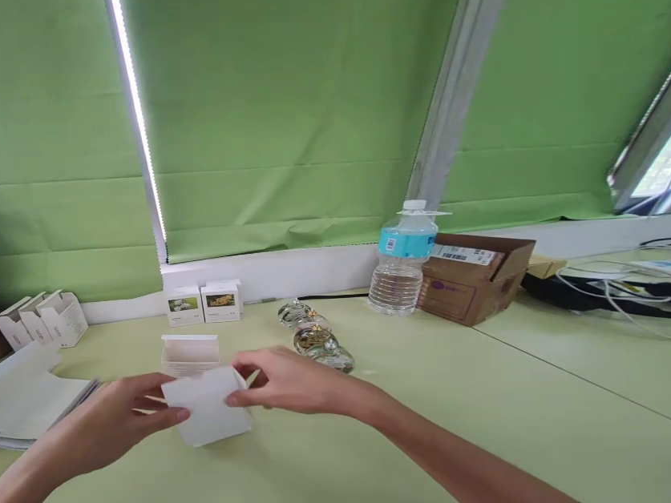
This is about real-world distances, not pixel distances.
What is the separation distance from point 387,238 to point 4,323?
2.499 feet

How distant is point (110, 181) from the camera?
0.360 metres

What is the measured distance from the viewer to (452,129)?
772mm

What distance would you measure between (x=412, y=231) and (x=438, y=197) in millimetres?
343

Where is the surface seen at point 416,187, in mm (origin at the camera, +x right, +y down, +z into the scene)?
(188, -222, 832)

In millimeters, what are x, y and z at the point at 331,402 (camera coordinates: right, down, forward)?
(-4, 168, 230)

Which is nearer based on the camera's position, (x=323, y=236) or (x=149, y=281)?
(x=149, y=281)

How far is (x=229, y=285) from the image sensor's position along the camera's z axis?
0.514m

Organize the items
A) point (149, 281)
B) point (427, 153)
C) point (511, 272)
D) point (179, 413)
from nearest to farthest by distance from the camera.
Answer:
1. point (179, 413)
2. point (149, 281)
3. point (511, 272)
4. point (427, 153)

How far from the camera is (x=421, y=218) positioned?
595mm

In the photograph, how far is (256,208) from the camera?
0.640m

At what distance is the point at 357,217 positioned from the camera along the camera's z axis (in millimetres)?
829

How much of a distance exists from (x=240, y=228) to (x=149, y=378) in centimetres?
50.3

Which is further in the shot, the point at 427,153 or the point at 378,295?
the point at 427,153

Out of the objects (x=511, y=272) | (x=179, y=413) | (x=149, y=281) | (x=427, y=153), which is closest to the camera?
(x=179, y=413)

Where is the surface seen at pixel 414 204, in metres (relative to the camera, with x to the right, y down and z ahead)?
(0.126, -0.114, 0.576)

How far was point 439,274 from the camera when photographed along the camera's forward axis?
26.07 inches

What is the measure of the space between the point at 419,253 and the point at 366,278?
0.218 m

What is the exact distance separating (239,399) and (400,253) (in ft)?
1.454

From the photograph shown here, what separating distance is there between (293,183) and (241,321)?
18.55 inches

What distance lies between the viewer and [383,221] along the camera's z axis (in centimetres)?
87.3

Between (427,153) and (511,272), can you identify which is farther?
(427,153)

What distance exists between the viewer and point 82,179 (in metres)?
0.333
